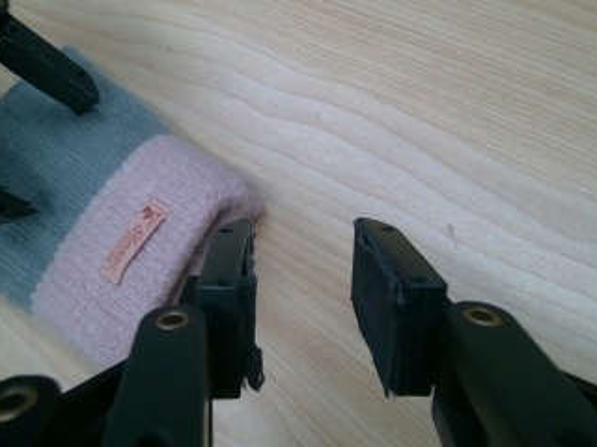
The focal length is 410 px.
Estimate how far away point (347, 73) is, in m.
0.19
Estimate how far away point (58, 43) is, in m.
0.23
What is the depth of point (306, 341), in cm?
15.6
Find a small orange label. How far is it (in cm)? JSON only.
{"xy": [155, 211], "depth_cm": 14.4}
